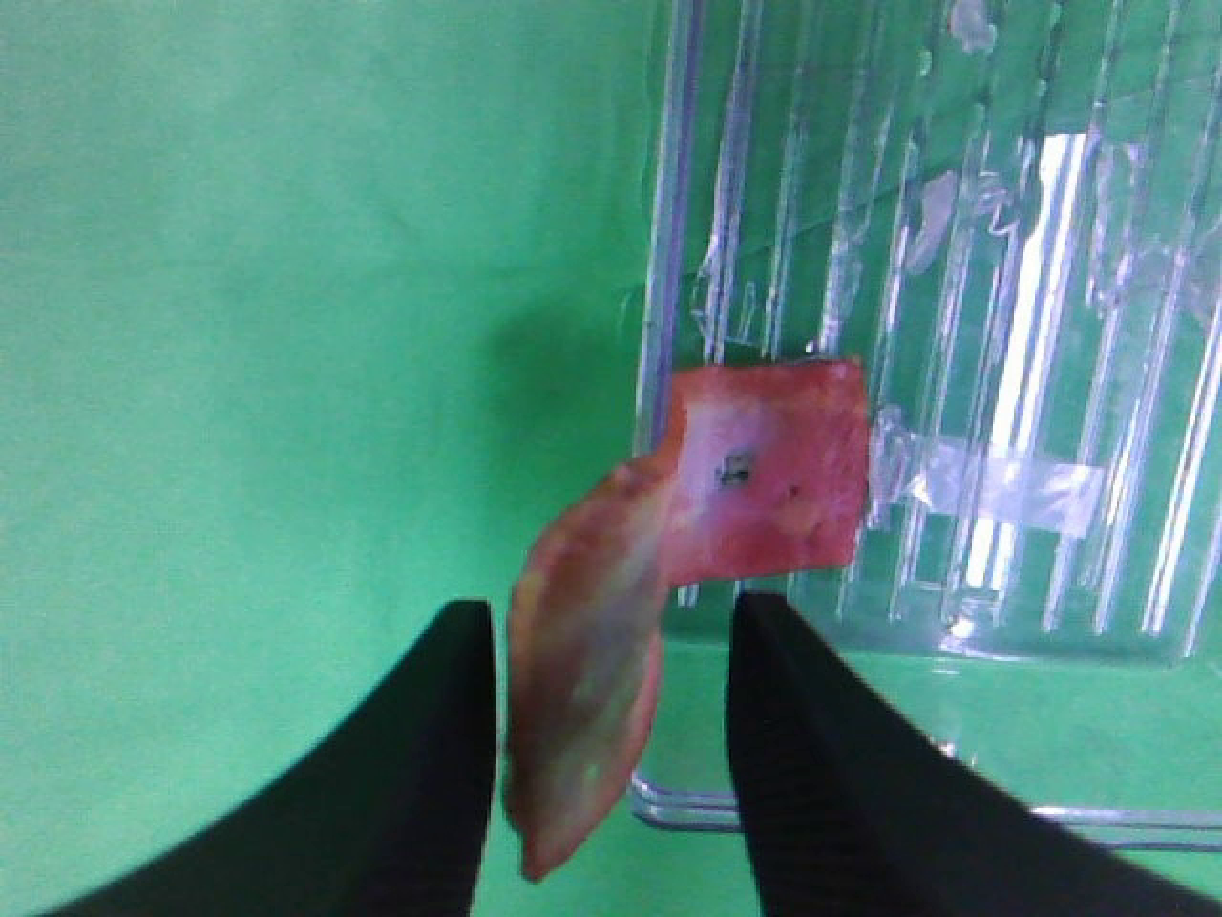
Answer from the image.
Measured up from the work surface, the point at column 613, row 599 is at 7.8cm.
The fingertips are 7.1cm off the work surface.
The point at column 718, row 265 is 0.0cm above the work surface.
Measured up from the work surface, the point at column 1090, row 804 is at 4.3cm.
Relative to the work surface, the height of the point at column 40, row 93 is 0.0cm.
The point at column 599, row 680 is 8.1cm above the work surface.
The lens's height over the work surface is 18.0cm.
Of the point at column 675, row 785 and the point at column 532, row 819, the point at column 532, row 819 is higher.
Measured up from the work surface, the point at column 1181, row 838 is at 4.9cm.
